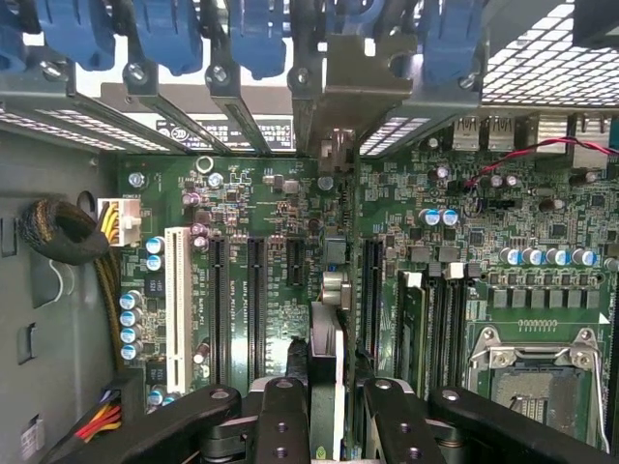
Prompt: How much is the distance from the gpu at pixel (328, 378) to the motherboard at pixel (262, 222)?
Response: 10.1 cm

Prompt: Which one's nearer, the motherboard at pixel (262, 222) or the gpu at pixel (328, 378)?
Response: The gpu is the nearer one.

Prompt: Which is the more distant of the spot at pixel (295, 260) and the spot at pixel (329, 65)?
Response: The spot at pixel (295, 260) sits farther back.

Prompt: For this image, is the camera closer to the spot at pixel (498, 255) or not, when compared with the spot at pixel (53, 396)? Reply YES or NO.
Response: NO

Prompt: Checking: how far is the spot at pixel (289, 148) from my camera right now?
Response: That's 18.2 cm.

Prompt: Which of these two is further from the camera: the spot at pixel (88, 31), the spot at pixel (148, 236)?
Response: That's the spot at pixel (148, 236).

